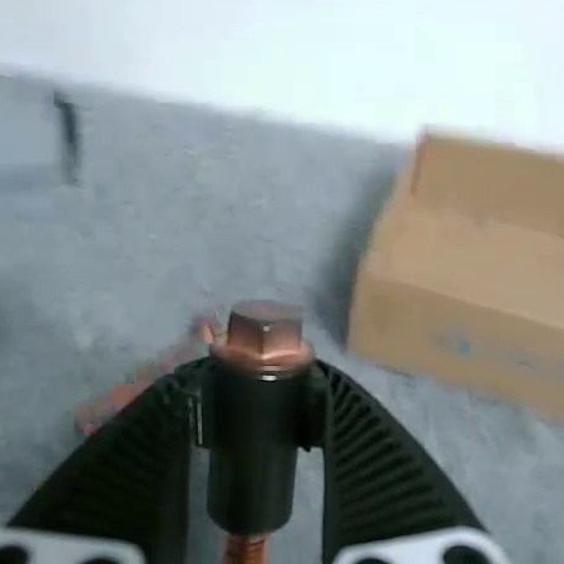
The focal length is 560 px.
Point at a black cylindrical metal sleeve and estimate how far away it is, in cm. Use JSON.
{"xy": [256, 414], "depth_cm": 10.9}
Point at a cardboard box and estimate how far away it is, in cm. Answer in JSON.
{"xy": [515, 281], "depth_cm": 30.4}
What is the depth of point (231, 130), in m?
0.441
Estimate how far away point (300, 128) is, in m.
0.450
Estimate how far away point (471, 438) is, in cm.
22.6
